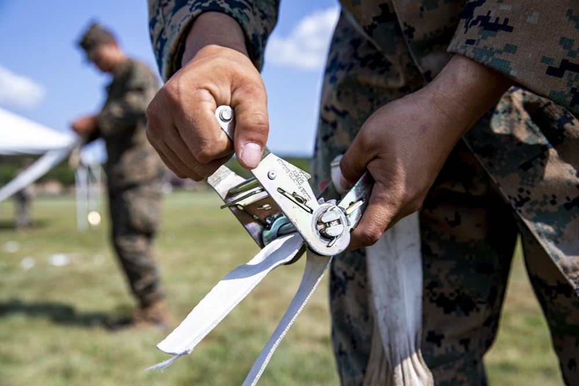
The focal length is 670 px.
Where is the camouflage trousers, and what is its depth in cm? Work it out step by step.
Pixel: (138, 236)
Opposite edges: (133, 186), (143, 305)
Size in the image = sqrt((143 - 133)**2 + (305 - 186)**2) = 119 px
Real size ~ 68.4 cm
Depth = focal length * real size / size in the image = 670 * 68.4 / 119 = 385.1 cm
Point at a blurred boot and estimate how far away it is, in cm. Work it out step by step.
Pixel: (146, 318)
Opposite edges: (109, 327), (168, 312)
Size in the image = sqrt((168 - 109)**2 + (327 - 312)**2) = 61 px
Real size ~ 34.7 cm
Depth = focal length * real size / size in the image = 670 * 34.7 / 61 = 381.1 cm
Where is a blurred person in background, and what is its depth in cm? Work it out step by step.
Pixel: (129, 171)
Opposite edges: (106, 30), (147, 326)
Size in the image = sqrt((147 - 106)**2 + (326 - 30)**2) = 299 px
Real size ~ 172.5 cm
Depth = focal length * real size / size in the image = 670 * 172.5 / 299 = 386.5 cm
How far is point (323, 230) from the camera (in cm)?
173.5
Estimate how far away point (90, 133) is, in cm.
409.9
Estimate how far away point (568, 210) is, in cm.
181.9
